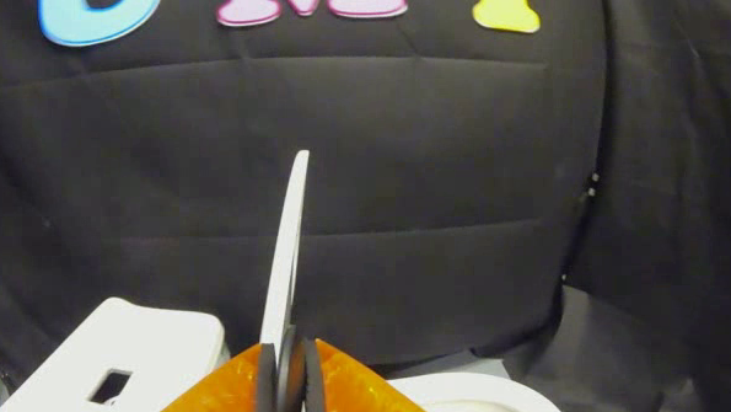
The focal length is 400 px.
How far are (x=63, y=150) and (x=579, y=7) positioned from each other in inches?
48.67

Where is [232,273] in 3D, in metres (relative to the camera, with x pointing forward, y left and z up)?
(0.773, 0.263, -0.160)

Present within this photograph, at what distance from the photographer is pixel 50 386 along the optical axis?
0.267 meters

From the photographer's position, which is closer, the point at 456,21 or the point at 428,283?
the point at 456,21

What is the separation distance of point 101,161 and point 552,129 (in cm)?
96.8

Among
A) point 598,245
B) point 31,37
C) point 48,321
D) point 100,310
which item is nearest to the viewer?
point 100,310

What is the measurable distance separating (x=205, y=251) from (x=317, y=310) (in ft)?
0.908

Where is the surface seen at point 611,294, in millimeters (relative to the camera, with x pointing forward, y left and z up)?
(954, -702, -287)

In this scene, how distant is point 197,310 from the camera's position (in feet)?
2.585

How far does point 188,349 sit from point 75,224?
0.504 meters

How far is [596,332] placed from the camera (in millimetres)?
939

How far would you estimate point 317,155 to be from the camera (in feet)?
2.394

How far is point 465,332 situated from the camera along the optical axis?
0.971 m

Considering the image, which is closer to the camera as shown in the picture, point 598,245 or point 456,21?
point 456,21

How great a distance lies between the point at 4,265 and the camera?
680mm

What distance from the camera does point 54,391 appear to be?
10.34 inches

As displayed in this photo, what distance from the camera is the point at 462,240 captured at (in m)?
0.859

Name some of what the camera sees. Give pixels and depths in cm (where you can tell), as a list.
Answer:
- white tank (106, 396): 29.8 cm
- white toilet lid (288, 242)
